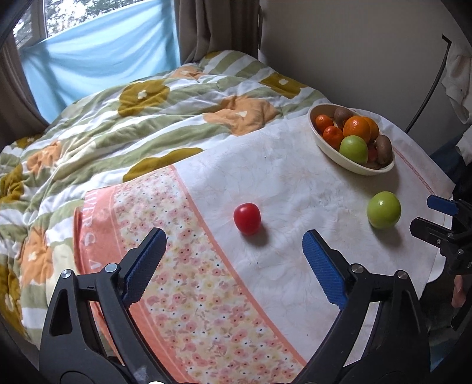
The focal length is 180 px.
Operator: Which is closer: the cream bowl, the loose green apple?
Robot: The loose green apple is nearer.
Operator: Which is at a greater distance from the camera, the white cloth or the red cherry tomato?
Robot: The white cloth, I'd say.
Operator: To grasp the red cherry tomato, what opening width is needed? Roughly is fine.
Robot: Something like 30 mm.
